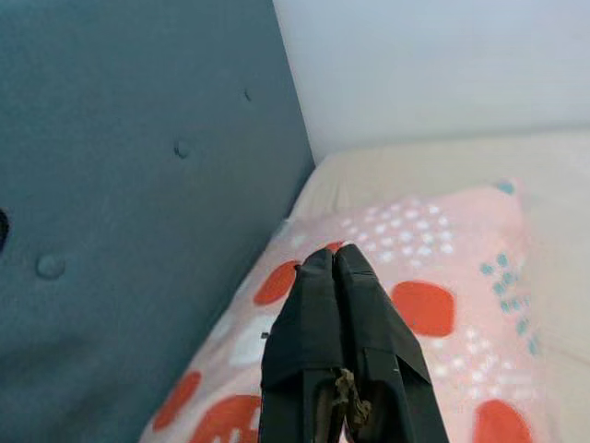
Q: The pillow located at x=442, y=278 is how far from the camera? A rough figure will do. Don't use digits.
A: three hundred sixty-one millimetres
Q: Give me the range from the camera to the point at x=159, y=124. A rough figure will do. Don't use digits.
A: four hundred forty-two millimetres
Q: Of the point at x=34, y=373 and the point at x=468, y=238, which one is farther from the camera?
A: the point at x=468, y=238
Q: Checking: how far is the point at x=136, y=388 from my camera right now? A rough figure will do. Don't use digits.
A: three hundred ninety-four millimetres
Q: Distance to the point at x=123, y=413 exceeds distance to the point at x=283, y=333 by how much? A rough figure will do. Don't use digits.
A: three hundred four millimetres
